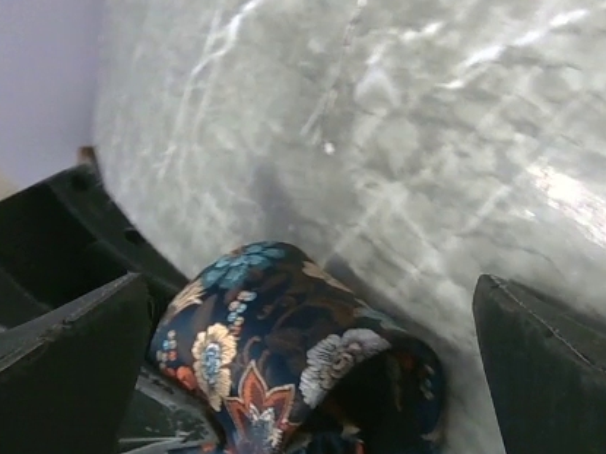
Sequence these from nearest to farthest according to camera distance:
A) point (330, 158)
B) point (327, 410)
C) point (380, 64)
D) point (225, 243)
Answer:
point (327, 410)
point (380, 64)
point (330, 158)
point (225, 243)

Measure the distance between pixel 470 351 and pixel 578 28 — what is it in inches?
3.39

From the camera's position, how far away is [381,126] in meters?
0.19

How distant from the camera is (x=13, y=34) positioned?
0.65 meters

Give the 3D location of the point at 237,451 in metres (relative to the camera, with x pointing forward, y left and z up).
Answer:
(0.169, 0.019, -0.065)

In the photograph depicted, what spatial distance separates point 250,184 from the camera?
287mm

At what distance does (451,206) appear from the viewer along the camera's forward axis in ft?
0.53

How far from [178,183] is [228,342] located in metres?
0.24

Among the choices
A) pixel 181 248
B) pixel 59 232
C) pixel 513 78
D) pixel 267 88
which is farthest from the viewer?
pixel 181 248

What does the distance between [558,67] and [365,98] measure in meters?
0.08

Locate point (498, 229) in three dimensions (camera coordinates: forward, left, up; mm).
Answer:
(146, -51, -1)

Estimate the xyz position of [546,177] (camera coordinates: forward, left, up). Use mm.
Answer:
(133, -58, 12)

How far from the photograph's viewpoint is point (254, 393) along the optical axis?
0.16m

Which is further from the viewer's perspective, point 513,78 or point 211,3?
point 211,3

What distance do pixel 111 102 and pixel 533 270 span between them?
54.6cm

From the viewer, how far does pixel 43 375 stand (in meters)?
0.10

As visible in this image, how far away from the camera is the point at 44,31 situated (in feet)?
2.15

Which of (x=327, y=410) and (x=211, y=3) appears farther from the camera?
(x=211, y=3)

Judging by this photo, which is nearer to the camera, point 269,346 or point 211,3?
point 269,346

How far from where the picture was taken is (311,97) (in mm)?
232

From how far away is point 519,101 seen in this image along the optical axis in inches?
5.50

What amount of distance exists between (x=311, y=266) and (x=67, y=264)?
111mm

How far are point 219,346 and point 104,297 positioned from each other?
0.182ft
